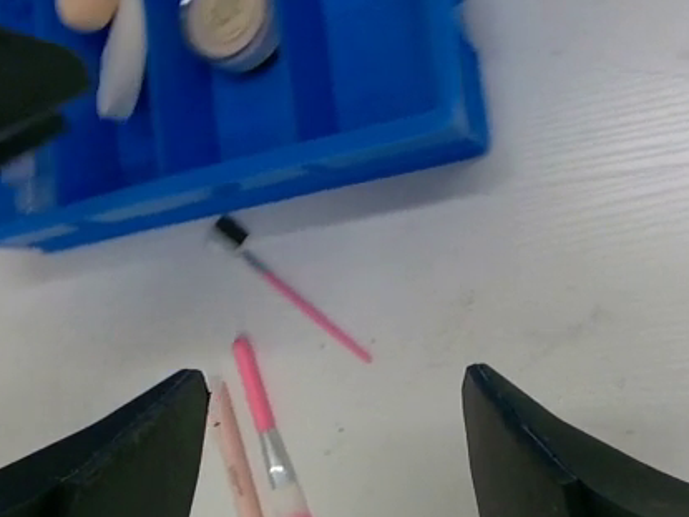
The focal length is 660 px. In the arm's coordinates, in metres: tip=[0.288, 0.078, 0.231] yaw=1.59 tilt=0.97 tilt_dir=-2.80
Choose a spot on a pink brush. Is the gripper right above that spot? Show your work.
Pink brush: pixel (289, 501)
Spot straight below the gripper: (518, 339)
Offset right in the picture ~ -0.138 m
Offset up in the picture ~ -0.098 m
Picture right, in the arm's axes = (cos(yaw), sin(yaw)) = (cos(1.59), sin(1.59)) = (-0.019, 1.000)
Picture up, in the arm's axes = (-sin(yaw), cos(yaw)) = (-1.000, -0.019)
Move = offset right * picture right + offset up * picture up = -0.138 * (-0.019, 1.000) + (-0.098) * (-1.000, -0.019) = (0.101, -0.136) m
New position = tip + move = (0.288, 0.078) + (0.101, -0.136) = (0.389, -0.058) m
Length of the move = sqrt(0.101**2 + (-0.136)**2) = 0.169 m
Lined up (within 0.02 m)? 0.169 >= 0.02, so no
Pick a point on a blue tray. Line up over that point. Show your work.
Blue tray: pixel (371, 93)
Spot straight below the gripper: (518, 339)
Offset right in the picture ~ -0.077 m
Offset up in the picture ~ 0.137 m
Picture right, in the arm's axes = (cos(yaw), sin(yaw)) = (cos(1.59), sin(1.59)) = (-0.019, 1.000)
Picture up, in the arm's axes = (-sin(yaw), cos(yaw)) = (-1.000, -0.019)
Move = offset right * picture right + offset up * picture up = -0.077 * (-0.019, 1.000) + 0.137 * (-1.000, -0.019) = (-0.136, -0.080) m
New position = tip + move = (0.288, 0.078) + (-0.136, -0.080) = (0.152, -0.002) m
Length of the move = sqrt((-0.136)**2 + (-0.080)**2) = 0.158 m
Lined up before the move (within 0.02 m)? 0.158 >= 0.02, so no
